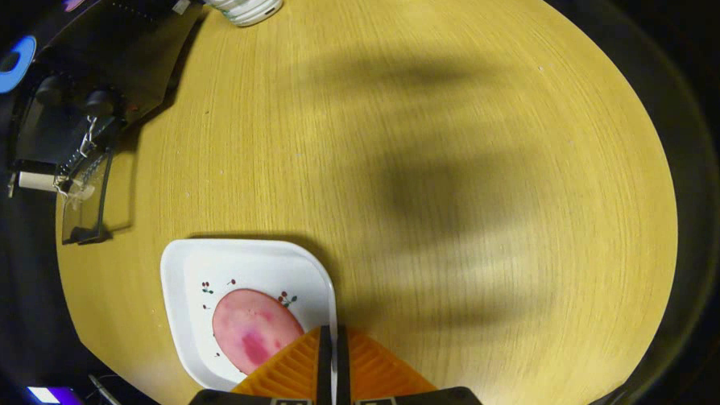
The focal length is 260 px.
nearer item, the white square plate at (x=235, y=276) vs the wooden table at (x=461, y=163): wooden table
point-to-point distance the wooden table at (x=461, y=163)–the white square plate at (x=235, y=276) (mm): 170
the spot at (x=196, y=113) z distance from camera (mm): 195
the spot at (x=151, y=300) to the spot at (x=196, y=113) dist (mm): 232
